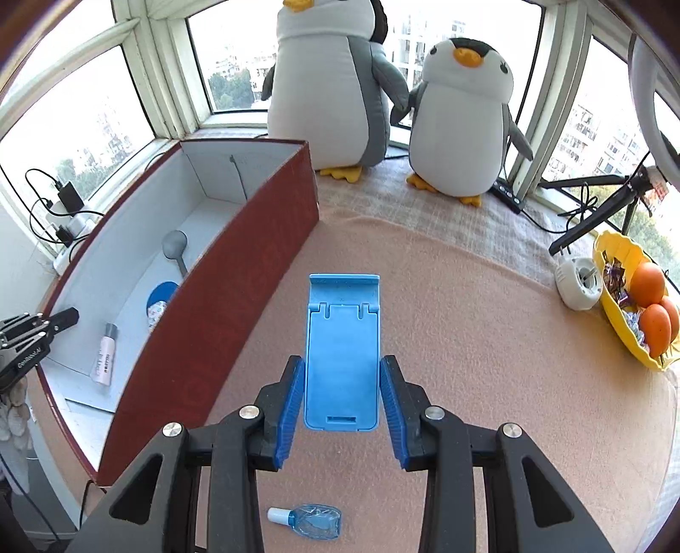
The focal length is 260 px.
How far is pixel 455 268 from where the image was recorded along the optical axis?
25.6cm

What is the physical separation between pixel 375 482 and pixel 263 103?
2.088 ft

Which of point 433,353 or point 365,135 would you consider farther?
point 365,135

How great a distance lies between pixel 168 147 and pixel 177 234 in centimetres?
39.1

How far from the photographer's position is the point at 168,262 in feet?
0.897

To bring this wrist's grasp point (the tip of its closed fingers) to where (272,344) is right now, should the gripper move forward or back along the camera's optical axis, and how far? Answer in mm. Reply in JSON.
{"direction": "forward", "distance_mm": 94}

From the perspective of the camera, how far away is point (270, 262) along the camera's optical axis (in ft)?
0.724

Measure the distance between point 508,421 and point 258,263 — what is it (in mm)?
257

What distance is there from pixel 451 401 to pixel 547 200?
0.354 m

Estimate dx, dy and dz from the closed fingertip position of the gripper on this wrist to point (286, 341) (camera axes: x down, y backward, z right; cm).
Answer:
(0.4, -9.5, -4.9)

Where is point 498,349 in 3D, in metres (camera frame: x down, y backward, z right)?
(0.051, -0.211, 0.147)

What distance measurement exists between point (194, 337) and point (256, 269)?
0.250 feet

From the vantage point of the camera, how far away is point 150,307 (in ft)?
0.697

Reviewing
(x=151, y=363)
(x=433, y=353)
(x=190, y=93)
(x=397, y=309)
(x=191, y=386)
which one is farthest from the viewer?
(x=190, y=93)

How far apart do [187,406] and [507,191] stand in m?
0.459

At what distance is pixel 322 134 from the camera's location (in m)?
0.285

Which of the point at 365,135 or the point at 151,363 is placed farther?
the point at 365,135

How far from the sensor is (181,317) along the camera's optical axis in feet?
0.450

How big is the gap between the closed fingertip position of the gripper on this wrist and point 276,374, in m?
0.103

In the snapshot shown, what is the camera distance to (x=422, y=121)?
0.249 metres

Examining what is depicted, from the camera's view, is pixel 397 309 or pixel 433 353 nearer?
pixel 433 353

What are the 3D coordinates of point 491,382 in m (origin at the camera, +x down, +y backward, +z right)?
(0.078, -0.197, 0.134)

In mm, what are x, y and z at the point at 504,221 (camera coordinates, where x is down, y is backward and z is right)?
(-98, -292, 218)

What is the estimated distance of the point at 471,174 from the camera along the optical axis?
0.265 meters

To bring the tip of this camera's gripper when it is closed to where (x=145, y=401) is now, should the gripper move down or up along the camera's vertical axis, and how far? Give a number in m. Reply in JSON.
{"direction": "down", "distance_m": 0.029}

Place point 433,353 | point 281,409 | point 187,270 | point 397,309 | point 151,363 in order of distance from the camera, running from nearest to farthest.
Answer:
1. point 281,409
2. point 151,363
3. point 433,353
4. point 397,309
5. point 187,270

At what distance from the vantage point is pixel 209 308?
16.2 cm
